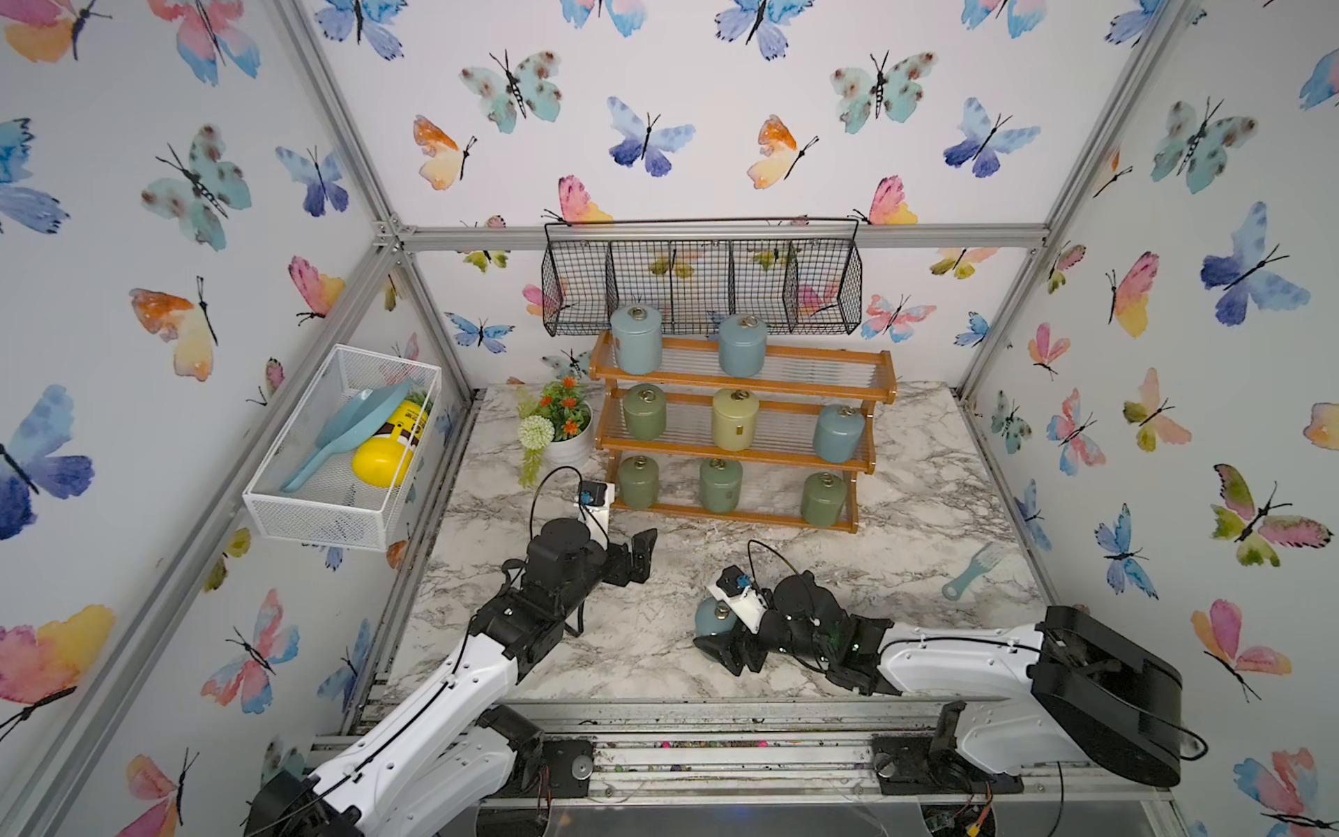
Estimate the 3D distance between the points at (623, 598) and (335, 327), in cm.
61.9
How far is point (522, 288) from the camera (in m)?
1.055
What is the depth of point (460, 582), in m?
0.940
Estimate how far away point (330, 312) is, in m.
0.804
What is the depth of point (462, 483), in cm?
108.7
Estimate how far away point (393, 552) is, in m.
0.993
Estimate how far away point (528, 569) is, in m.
0.598
